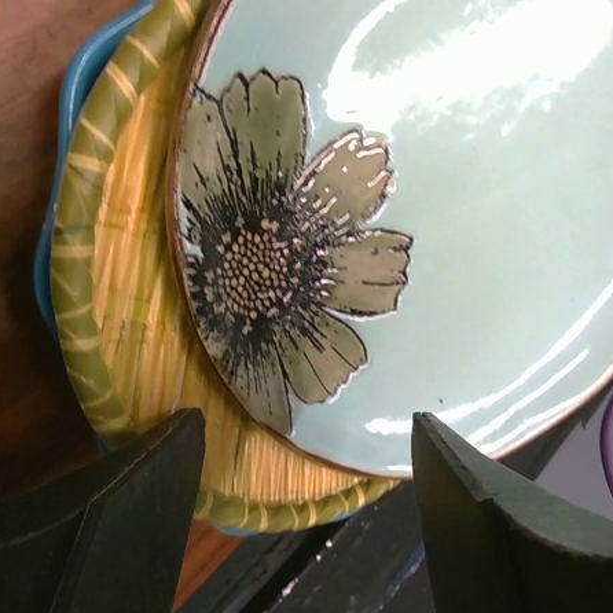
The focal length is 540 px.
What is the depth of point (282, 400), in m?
0.163
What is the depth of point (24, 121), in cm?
13.1
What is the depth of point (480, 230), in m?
0.186
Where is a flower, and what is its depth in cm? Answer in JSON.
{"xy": [282, 261], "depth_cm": 15.4}
